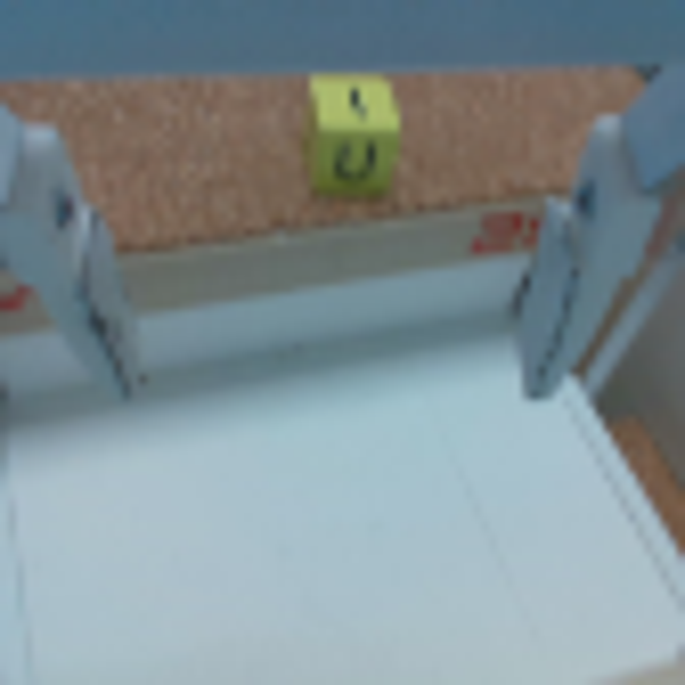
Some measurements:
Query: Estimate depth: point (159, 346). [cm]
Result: 41.8
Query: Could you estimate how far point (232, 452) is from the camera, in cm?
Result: 41.3
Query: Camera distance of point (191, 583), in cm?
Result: 37.0
